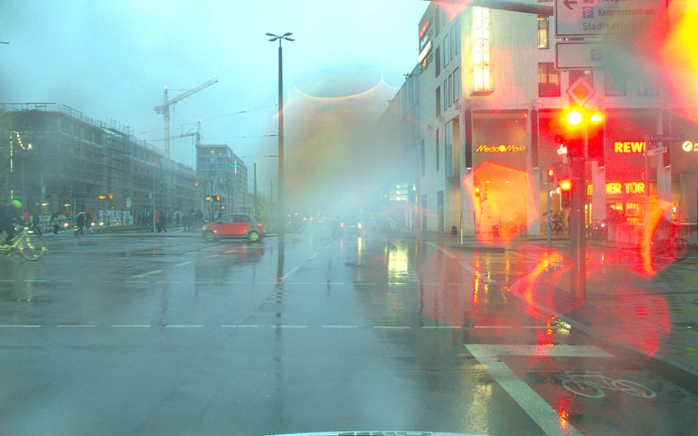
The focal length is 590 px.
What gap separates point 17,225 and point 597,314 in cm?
1599

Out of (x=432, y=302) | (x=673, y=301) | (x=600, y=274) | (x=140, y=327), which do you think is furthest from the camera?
(x=432, y=302)

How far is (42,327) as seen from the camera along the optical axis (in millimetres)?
7672

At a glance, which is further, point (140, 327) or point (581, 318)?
point (581, 318)

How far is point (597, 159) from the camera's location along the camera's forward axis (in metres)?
45.3

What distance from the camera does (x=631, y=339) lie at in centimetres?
714

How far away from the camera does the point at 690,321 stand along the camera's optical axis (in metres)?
8.20

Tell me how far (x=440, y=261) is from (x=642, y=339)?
49.8 meters

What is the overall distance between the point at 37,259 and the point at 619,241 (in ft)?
76.8

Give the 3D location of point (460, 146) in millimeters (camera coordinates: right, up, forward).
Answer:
(8223, 5041, 45798)

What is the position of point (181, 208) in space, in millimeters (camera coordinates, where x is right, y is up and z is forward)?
(-16344, 598, 55517)

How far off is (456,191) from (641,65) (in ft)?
134

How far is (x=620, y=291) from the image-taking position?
11233mm

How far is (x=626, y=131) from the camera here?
4860 cm

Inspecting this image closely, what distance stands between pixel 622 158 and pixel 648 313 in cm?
4390

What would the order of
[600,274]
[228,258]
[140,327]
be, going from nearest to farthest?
[140,327] < [600,274] < [228,258]

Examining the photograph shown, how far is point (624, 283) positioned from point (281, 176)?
3525 cm

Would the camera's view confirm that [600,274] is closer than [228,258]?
Yes

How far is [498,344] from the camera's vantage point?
7.00 meters

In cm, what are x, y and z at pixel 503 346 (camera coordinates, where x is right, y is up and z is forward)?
(174, -148, 686)

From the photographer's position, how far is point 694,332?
7402mm

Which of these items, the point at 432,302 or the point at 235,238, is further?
the point at 432,302

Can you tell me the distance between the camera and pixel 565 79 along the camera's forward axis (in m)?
10.7
